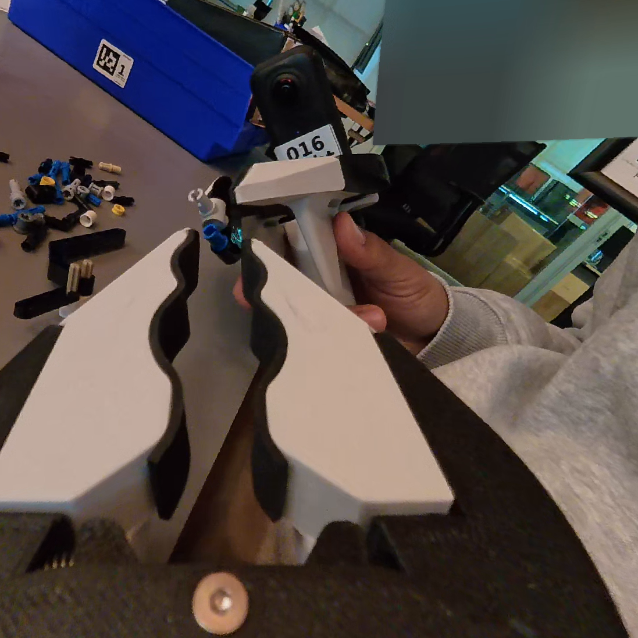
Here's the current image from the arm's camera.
- how much farther the surface at x=381, y=234 is than the surface at x=273, y=69: 205 cm
- the surface at x=227, y=417 z-depth: 21 cm
- depth at the surface at x=559, y=519: 7 cm
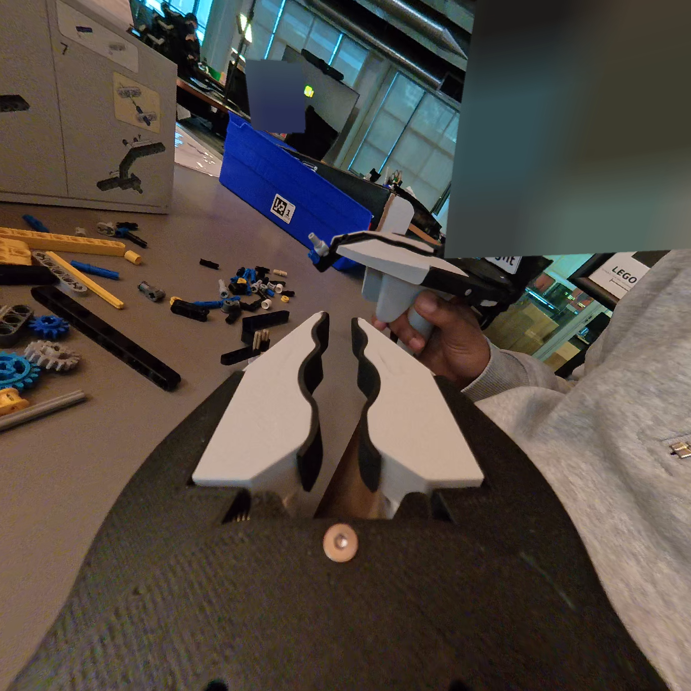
- the surface at x=557, y=334 z-depth: 343 cm
- depth at the surface at x=78, y=529: 10 cm
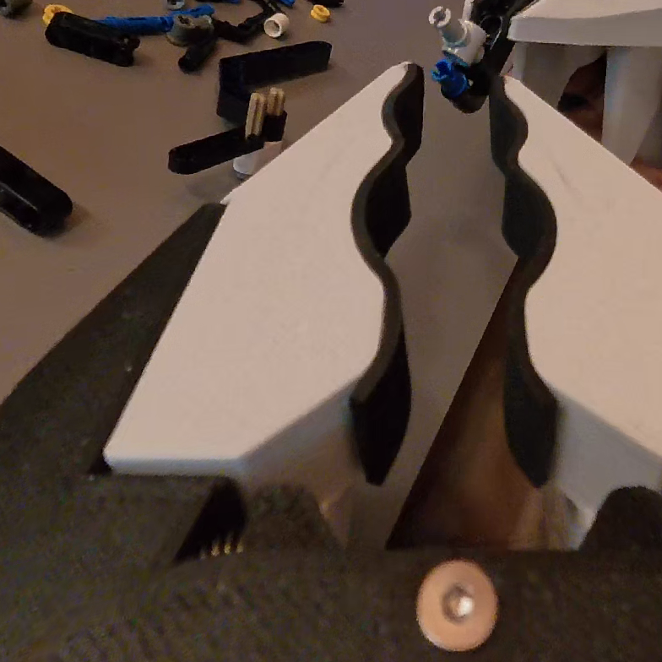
- the surface at x=11, y=477 z-depth: 8 cm
- depth at the surface at x=233, y=621: 6 cm
